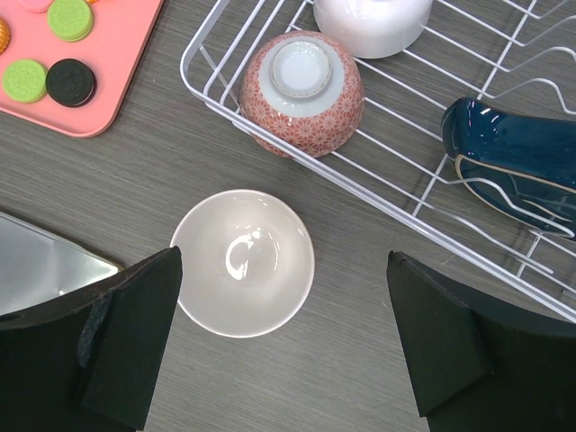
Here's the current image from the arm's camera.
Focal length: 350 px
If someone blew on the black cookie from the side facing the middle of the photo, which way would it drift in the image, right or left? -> Left.
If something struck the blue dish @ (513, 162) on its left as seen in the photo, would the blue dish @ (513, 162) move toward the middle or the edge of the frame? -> The edge.
